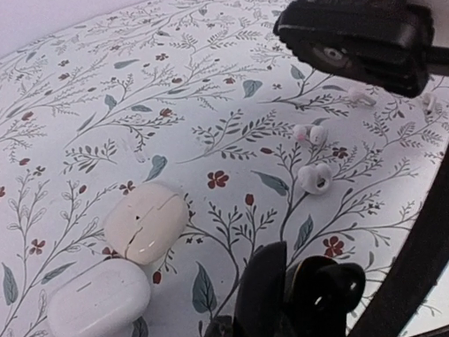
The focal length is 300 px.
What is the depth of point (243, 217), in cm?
20.3
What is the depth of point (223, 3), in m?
0.46
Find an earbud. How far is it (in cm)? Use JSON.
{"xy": [315, 179], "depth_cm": 21.3}
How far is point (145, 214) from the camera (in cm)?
17.2
